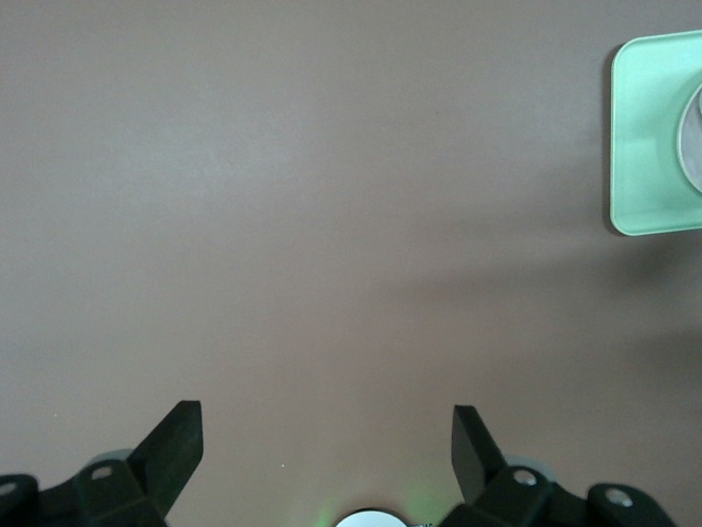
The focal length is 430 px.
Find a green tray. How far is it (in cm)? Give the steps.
Location: (656, 70)
Edges: (655, 36), (655, 232)
Apparent size = 232 - 36 = 196 px
True size ~ 26.6 cm
Depth = focal length * true size / apparent size = 430 * 26.6 / 196 = 58.4 cm
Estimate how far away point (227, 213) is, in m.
0.611
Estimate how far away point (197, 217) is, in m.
0.611
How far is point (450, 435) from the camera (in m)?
0.680
